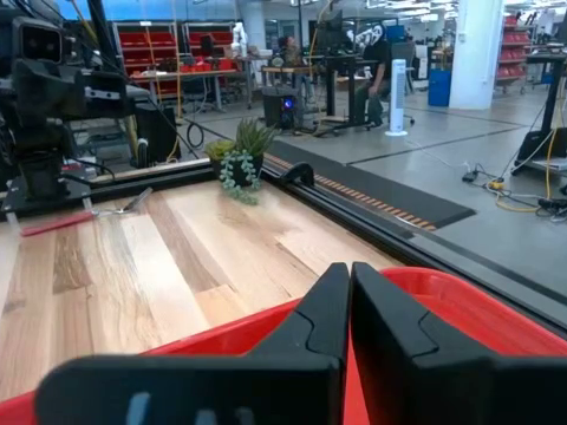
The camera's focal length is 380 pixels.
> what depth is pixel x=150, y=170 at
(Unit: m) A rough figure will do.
0.8 m
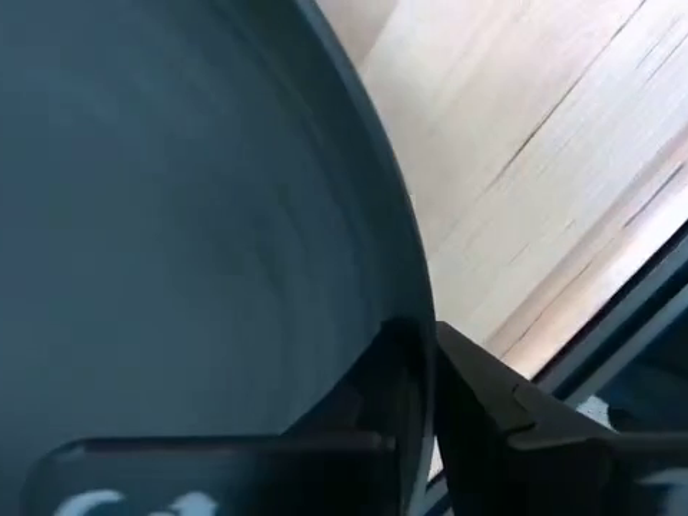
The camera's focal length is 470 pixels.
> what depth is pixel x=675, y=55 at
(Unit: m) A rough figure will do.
0.1 m
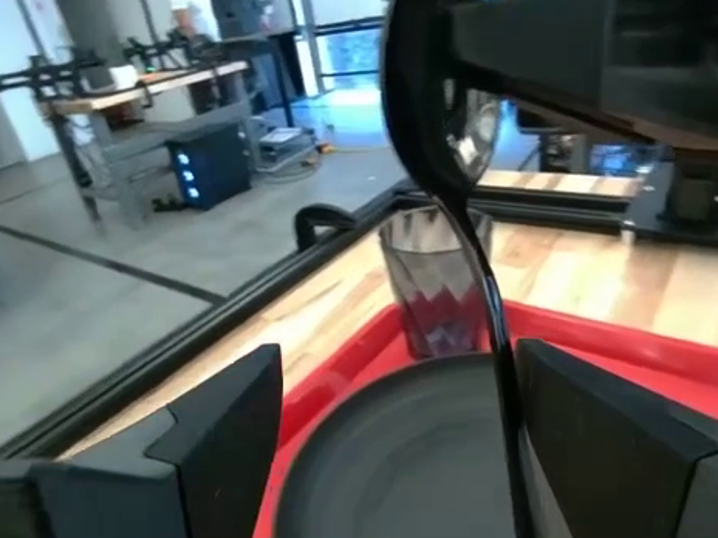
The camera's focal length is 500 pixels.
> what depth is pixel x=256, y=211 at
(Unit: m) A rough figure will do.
3.5 m
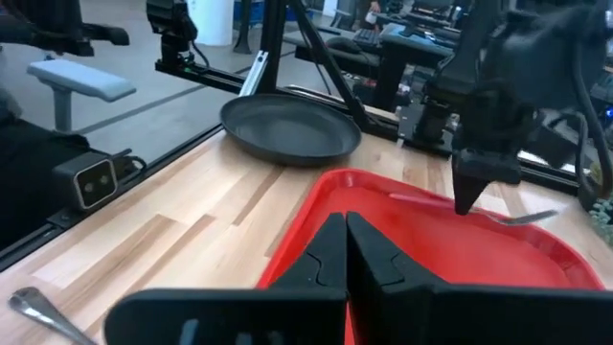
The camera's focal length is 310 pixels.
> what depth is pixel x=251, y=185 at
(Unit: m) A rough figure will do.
0.4 m
